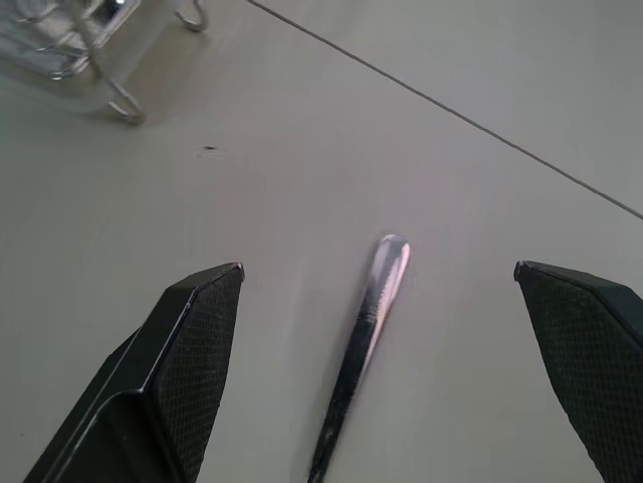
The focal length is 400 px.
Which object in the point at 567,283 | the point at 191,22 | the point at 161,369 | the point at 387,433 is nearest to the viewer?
the point at 161,369

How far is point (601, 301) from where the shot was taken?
7.1 centimetres

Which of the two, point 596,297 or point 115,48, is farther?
point 115,48

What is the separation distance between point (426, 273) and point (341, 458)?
0.250ft

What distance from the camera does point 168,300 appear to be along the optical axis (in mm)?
73

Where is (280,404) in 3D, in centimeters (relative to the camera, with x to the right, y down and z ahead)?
(-1.3, 5.6, 13.6)

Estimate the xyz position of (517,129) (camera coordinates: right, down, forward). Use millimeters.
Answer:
(102, -57, 199)

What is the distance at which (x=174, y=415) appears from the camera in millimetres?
63

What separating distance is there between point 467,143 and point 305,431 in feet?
0.48

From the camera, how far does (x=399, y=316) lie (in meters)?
0.15

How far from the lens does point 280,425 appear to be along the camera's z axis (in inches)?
5.28

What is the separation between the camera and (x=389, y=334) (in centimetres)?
15.1

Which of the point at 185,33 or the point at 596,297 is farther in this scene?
the point at 185,33

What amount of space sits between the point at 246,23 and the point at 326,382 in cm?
17.1

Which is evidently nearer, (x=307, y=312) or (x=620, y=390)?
(x=620, y=390)

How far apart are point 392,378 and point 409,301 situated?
3.0cm

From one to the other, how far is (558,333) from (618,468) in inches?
1.03

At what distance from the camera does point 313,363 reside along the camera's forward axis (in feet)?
0.47

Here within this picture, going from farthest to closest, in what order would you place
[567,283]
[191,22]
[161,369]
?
[191,22], [567,283], [161,369]

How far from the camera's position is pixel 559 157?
19.8 centimetres

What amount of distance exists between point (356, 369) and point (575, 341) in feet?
0.27

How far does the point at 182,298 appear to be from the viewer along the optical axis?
0.241 ft

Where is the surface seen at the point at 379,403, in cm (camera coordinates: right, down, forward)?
(2.2, 5.8, 14.2)
